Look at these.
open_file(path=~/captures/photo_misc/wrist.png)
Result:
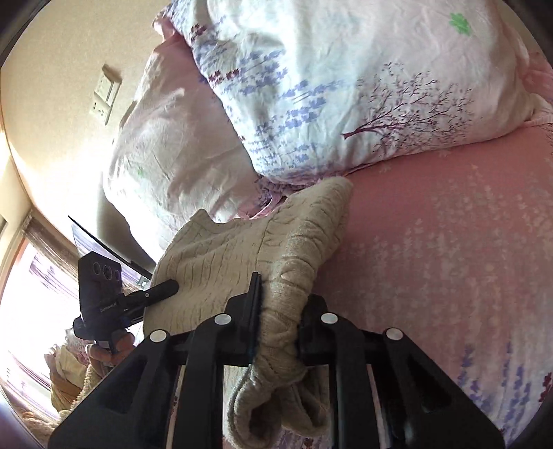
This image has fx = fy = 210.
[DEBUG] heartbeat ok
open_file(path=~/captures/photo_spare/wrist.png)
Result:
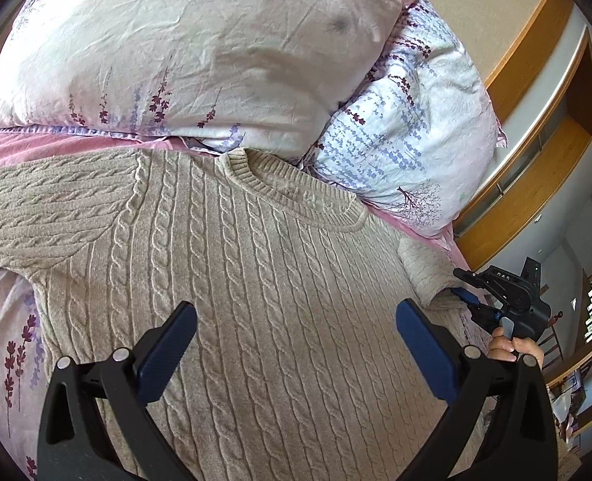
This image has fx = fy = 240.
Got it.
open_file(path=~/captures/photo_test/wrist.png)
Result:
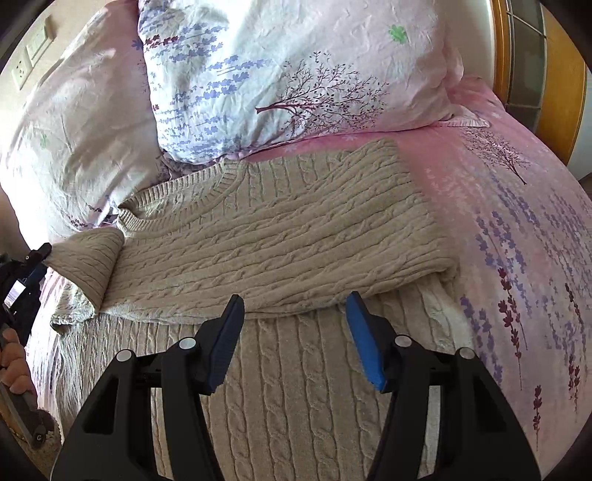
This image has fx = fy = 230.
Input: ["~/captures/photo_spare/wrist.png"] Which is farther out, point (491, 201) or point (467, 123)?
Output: point (491, 201)
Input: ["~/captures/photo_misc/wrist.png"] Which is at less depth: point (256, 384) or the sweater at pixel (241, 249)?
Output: point (256, 384)
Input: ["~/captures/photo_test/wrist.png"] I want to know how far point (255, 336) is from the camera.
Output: 14.2 cm
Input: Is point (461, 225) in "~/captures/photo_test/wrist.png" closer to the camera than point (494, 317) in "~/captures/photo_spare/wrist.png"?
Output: yes
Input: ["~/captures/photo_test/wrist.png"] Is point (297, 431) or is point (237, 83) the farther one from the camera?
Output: point (237, 83)
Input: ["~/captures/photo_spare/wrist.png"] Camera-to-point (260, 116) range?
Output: 23.6 cm
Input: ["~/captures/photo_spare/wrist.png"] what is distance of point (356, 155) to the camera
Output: 31.7 cm
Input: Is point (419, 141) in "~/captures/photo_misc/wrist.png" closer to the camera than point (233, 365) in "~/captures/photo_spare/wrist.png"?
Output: no
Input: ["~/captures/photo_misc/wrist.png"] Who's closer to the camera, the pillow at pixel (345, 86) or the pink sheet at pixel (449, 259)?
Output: the pink sheet
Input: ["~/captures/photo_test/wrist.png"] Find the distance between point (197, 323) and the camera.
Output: 15.7 cm
